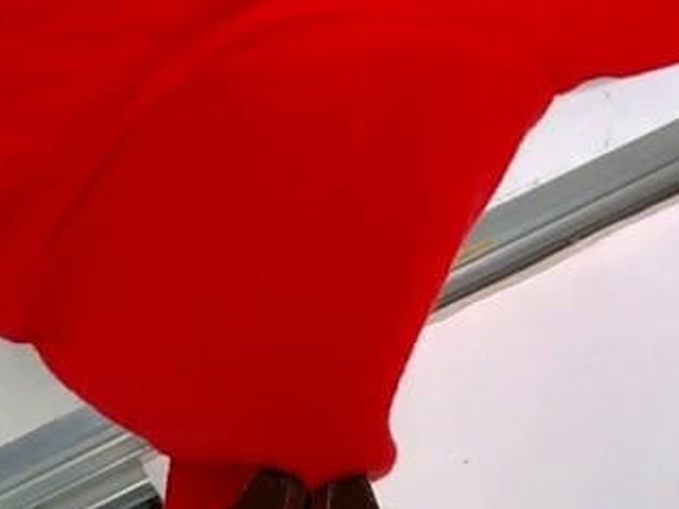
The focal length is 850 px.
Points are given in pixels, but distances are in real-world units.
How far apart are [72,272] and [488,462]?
0.705ft

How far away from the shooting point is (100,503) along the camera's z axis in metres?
0.33

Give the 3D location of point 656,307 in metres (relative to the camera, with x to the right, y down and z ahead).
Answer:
(0.147, 0.025, 0.391)

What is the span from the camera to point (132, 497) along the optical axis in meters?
0.33

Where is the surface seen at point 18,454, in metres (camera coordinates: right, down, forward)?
(-0.120, 0.075, 0.310)

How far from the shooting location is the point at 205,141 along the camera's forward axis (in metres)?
0.28

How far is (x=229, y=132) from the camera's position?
10.94 inches

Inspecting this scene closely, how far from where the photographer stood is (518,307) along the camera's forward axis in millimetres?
362

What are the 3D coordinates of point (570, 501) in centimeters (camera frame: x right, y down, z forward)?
(12.0, 12.8, 42.5)

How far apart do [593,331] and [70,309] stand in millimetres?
230

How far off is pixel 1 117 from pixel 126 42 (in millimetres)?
44

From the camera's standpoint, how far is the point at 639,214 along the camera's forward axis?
0.37 meters

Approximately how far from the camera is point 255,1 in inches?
10.67

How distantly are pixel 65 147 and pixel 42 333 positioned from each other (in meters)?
0.06

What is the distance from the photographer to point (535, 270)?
0.36 meters

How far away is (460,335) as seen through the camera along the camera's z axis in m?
0.36

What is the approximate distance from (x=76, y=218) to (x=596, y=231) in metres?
0.22

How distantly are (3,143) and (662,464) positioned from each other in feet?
1.17
